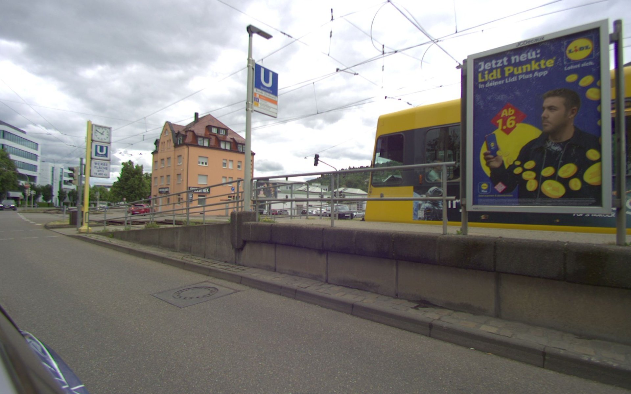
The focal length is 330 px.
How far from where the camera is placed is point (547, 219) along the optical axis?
5357 mm

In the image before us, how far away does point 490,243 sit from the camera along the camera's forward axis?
11.5 feet

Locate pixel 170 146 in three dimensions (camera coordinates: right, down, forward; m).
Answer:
(-25.56, -8.77, 59.86)

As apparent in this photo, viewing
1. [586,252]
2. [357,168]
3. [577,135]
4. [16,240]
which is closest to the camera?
[586,252]

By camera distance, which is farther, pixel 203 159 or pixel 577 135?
pixel 203 159

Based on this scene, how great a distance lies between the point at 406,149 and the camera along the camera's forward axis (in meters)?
7.05

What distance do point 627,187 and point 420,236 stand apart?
1980 millimetres

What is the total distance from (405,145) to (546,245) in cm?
407

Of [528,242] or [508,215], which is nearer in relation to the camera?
[528,242]

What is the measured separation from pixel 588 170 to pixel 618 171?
8.5 inches

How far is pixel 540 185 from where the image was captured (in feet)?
11.3

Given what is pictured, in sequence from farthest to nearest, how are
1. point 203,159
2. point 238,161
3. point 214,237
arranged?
point 238,161 → point 203,159 → point 214,237

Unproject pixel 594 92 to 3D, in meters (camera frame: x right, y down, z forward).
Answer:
(2.77, -0.98, 3.20)

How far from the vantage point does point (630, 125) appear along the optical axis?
10.2 feet

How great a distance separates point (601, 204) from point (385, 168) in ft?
7.67

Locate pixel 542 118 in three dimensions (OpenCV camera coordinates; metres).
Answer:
(2.46, -0.81, 3.48)

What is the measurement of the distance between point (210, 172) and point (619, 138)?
5956 centimetres

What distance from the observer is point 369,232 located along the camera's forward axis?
457 centimetres

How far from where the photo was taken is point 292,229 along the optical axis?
18.2 ft

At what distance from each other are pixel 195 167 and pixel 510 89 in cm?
5765

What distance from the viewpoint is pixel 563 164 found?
336 centimetres

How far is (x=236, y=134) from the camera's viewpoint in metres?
64.9

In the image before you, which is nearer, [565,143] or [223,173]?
[565,143]
